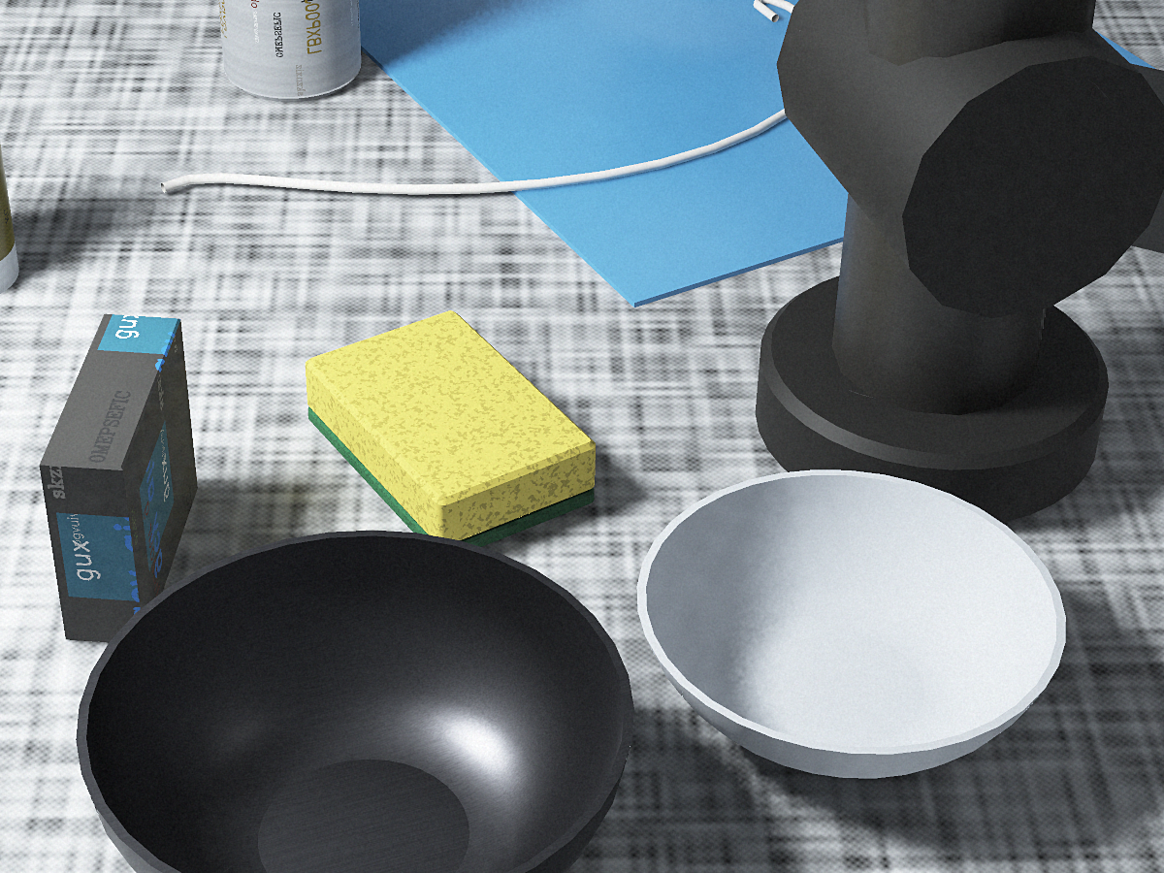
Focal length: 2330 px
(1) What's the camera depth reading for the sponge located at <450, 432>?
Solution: 33.7 in
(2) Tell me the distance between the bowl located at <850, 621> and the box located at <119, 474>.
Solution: 10.1 in
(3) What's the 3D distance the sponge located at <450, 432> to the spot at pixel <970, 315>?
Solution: 7.6 in
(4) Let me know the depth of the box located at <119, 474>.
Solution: 29.8 in
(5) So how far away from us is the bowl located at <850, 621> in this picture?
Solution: 32.1 in
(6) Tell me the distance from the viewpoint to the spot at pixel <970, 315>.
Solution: 32.8 in
